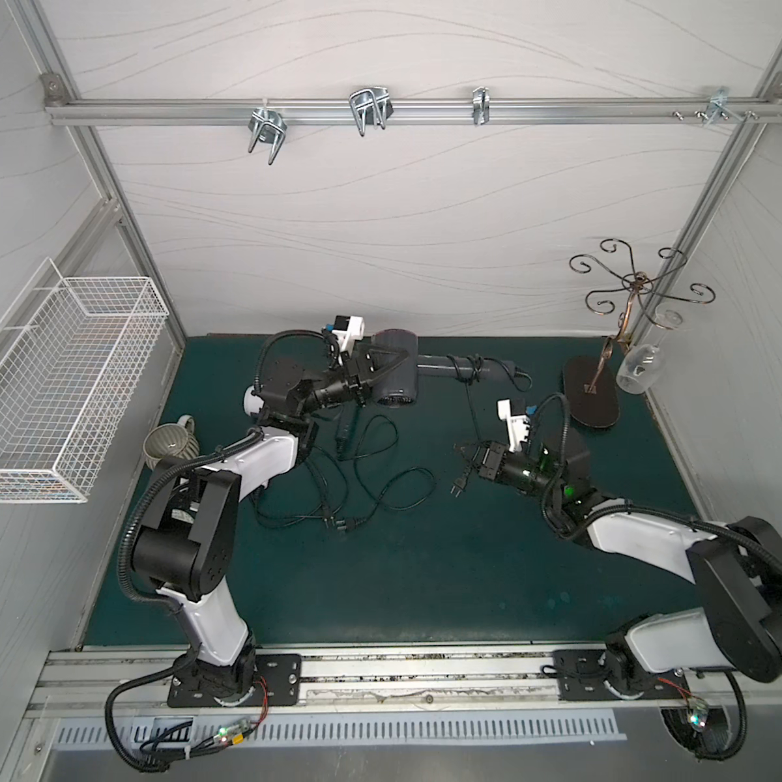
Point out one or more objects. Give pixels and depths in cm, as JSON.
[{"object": "white wire basket", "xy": [36, 414], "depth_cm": 69.7}, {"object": "metal u-bolt bracket", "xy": [371, 106], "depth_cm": 78.9}, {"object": "metal bolt bracket", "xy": [718, 105], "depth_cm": 78.5}, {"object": "green dryer black cord", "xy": [434, 477], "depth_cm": 96.9}, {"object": "aluminium top rail", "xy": [58, 109], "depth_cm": 77.8}, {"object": "clear wine glass", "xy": [640, 365], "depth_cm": 87.0}]
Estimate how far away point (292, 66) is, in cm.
78.8
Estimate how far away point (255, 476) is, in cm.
59.7
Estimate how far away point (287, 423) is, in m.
0.733
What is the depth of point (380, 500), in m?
0.950
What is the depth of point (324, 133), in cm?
88.0
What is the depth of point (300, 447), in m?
0.704
